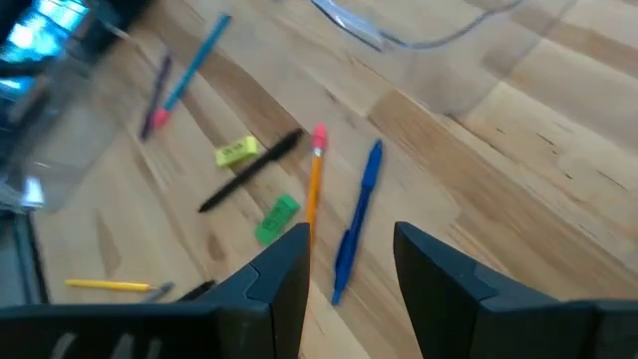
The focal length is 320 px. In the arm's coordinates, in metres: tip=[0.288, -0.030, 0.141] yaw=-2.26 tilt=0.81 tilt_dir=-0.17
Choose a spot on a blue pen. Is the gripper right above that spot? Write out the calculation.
Blue pen: pixel (355, 224)
Going straight down, the gripper lands at: (434, 262)
Offset right in the image ≈ -0.059 m
Offset up in the image ≈ 0.033 m
Image right, in the arm's axes = (cos(yaw), sin(yaw)) = (cos(-2.26), sin(-2.26)) = (-0.636, -0.772)
Image up, in the arm's axes = (-sin(yaw), cos(yaw)) = (0.772, -0.636)
Move = offset right × image right + offset up × image up = -0.059 × (-0.636, -0.772) + 0.033 × (0.772, -0.636) = (0.063, 0.025) m
New position = tip + move = (0.288, -0.030) + (0.063, 0.025) = (0.351, -0.005) m
Length of the move = √(0.063² + 0.025²) = 0.068 m
Lined up (within 0.02 m)? 0.068 ≥ 0.02, so no
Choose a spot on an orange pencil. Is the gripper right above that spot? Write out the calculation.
Orange pencil: pixel (314, 189)
Going straight down, the gripper lands at: (434, 262)
Offset right in the image ≈ -0.097 m
Offset up in the image ≈ 0.068 m
Image right, in the arm's axes = (cos(yaw), sin(yaw)) = (cos(-2.26), sin(-2.26)) = (-0.636, -0.772)
Image up, in the arm's axes = (-sin(yaw), cos(yaw)) = (0.772, -0.636)
Move = offset right × image right + offset up × image up = -0.097 × (-0.636, -0.772) + 0.068 × (0.772, -0.636) = (0.114, 0.032) m
New position = tip + move = (0.288, -0.030) + (0.114, 0.032) = (0.402, 0.002) m
Length of the move = √(0.114² + 0.032²) = 0.118 m
Lined up (within 0.02 m)? 0.118 ≥ 0.02, so no
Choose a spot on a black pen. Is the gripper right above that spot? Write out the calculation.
Black pen: pixel (249, 172)
Going straight down, the gripper lands at: (434, 262)
Offset right in the image ≈ -0.171 m
Offset up in the image ≈ 0.096 m
Image right, in the arm's axes = (cos(yaw), sin(yaw)) = (cos(-2.26), sin(-2.26)) = (-0.636, -0.772)
Image up, in the arm's axes = (-sin(yaw), cos(yaw)) = (0.772, -0.636)
Move = offset right × image right + offset up × image up = -0.171 × (-0.636, -0.772) + 0.096 × (0.772, -0.636) = (0.183, 0.071) m
New position = tip + move = (0.288, -0.030) + (0.183, 0.071) = (0.471, 0.041) m
Length of the move = √(0.183² + 0.071²) = 0.196 m
Lined up (within 0.02 m)? 0.196 ≥ 0.02, so no
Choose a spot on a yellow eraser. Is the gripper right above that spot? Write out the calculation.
Yellow eraser: pixel (236, 151)
Going straight down, the gripper lands at: (434, 262)
Offset right in the image ≈ -0.191 m
Offset up in the image ≈ 0.123 m
Image right, in the arm's axes = (cos(yaw), sin(yaw)) = (cos(-2.26), sin(-2.26)) = (-0.636, -0.772)
Image up, in the arm's axes = (-sin(yaw), cos(yaw)) = (0.772, -0.636)
Move = offset right × image right + offset up × image up = -0.191 × (-0.636, -0.772) + 0.123 × (0.772, -0.636) = (0.216, 0.069) m
New position = tip + move = (0.288, -0.030) + (0.216, 0.069) = (0.504, 0.039) m
Length of the move = √(0.216² + 0.069²) = 0.227 m
Lined up (within 0.02 m)? 0.227 ≥ 0.02, so no
